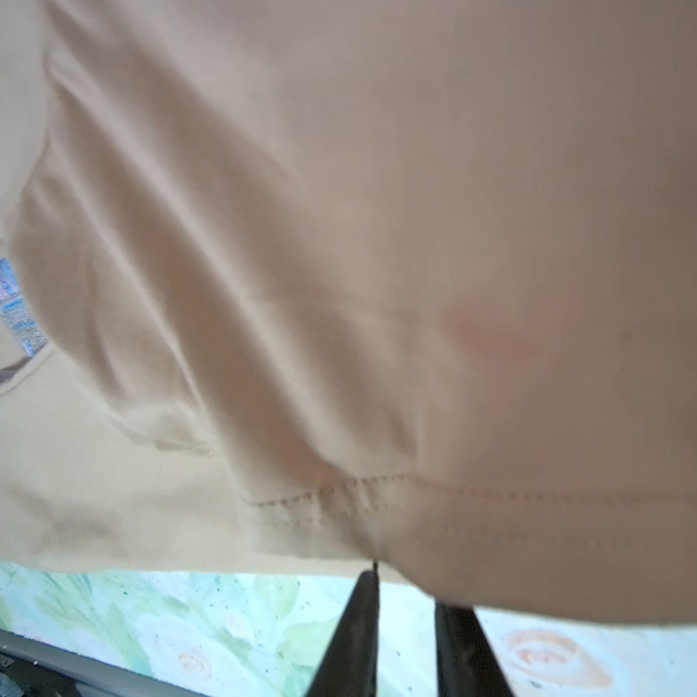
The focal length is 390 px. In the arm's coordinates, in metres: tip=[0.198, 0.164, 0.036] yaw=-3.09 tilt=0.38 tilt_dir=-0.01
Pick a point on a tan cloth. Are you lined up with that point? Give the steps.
Tan cloth: at (492, 281)
Spot straight below the gripper: (403, 589)
Offset right in the picture ≈ 0.012 m
Offset up in the picture ≈ 0.067 m
Picture right, in the arm's axes = (cos(yaw), sin(yaw)) = (cos(-3.09), sin(-3.09)) = (-0.999, -0.052)
Picture up, in the arm's axes = (-sin(yaw), cos(yaw)) = (0.052, -0.999)
Move = offset right × picture right + offset up × picture up = 0.012 × (-0.999, -0.052) + 0.067 × (0.052, -0.999) = (-0.009, -0.068) m
Target = tip + move = (0.198, 0.164) + (-0.009, -0.068) = (0.189, 0.096) m
Length of the move = √((-0.009)² + (-0.068)²) = 0.069 m
Lined up (within 0.02 m)? 0.069 ≥ 0.02, so no
